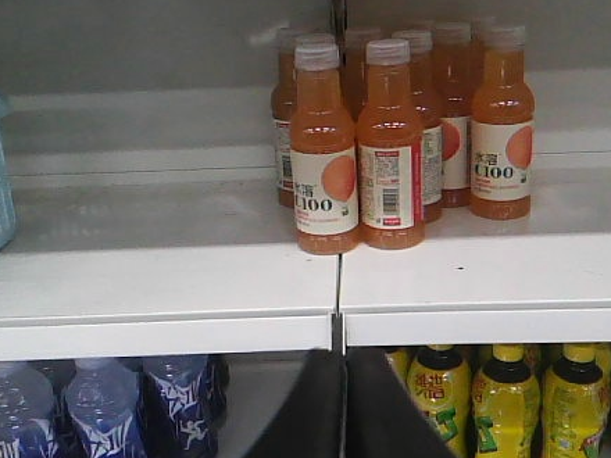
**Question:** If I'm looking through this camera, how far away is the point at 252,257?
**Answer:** Its depth is about 69.1cm.

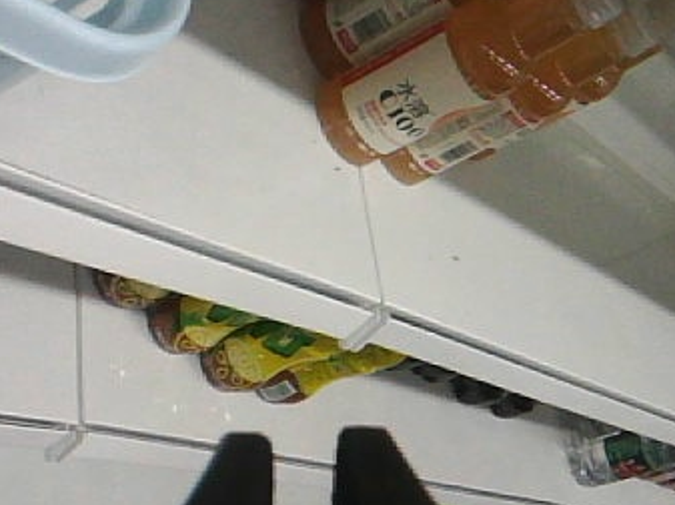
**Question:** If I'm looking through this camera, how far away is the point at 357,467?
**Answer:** Its depth is about 10.5cm.

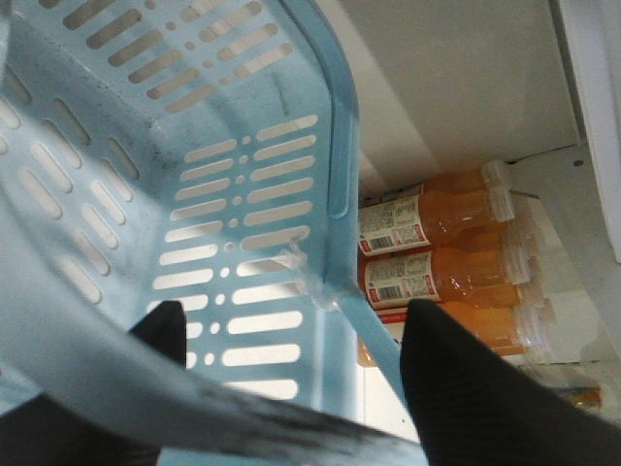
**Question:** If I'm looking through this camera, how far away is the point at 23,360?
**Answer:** Its depth is about 8.1cm.

